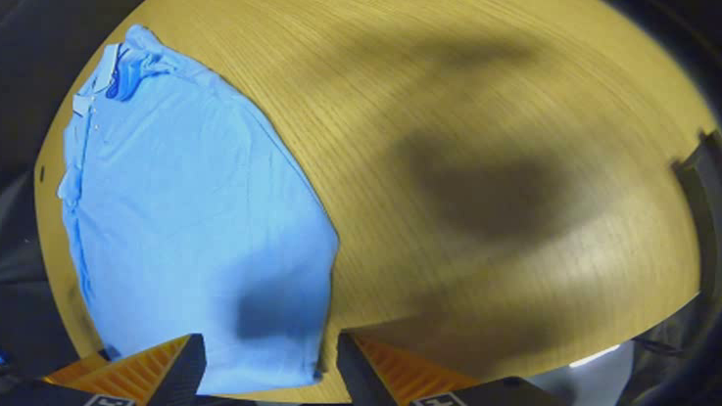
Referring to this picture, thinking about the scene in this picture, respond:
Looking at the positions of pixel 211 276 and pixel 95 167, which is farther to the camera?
pixel 95 167

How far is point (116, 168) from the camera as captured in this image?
0.875ft

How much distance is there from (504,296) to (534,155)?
7.8 cm

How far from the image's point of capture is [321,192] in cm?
17.7

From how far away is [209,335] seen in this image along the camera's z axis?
20.4 centimetres

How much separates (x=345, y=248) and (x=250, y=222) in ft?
0.228

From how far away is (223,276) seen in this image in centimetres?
20.1

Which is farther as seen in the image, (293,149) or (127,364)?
(293,149)

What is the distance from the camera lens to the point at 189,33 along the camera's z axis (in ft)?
0.789

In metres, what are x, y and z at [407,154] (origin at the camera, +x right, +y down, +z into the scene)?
(0.025, -0.029, 0.161)

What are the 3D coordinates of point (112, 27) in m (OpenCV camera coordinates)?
(-0.491, -0.460, 0.415)

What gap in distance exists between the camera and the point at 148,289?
0.238m

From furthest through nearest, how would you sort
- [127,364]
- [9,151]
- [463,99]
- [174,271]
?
[9,151], [174,271], [463,99], [127,364]

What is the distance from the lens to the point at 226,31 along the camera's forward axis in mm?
217

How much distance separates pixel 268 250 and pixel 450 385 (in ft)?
0.455

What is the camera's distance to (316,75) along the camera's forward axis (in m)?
0.181

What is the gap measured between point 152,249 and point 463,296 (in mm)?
259

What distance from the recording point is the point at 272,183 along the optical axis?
18.8 centimetres

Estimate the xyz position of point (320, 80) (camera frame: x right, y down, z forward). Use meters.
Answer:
(-0.021, -0.086, 0.180)

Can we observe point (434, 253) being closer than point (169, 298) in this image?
Yes

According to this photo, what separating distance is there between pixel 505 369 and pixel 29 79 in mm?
844

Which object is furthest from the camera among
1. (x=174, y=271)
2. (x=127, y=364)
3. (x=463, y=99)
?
(x=174, y=271)

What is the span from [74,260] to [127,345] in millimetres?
180
